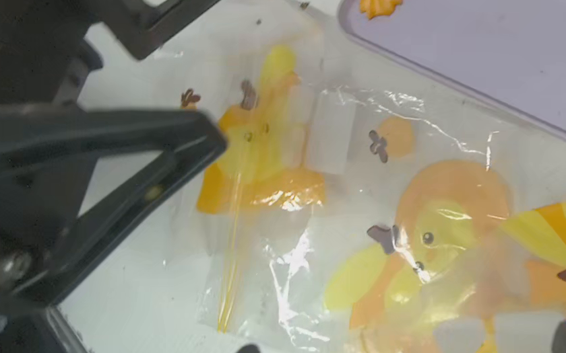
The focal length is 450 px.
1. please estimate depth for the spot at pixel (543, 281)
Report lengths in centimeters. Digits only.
25.3
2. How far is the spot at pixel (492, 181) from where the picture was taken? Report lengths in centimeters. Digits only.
29.0
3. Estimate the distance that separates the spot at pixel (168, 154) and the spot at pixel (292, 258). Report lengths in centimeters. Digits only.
20.8
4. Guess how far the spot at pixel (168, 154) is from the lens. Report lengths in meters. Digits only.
0.138
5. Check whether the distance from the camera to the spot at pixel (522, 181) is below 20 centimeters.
No
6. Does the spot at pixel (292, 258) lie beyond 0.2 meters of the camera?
Yes
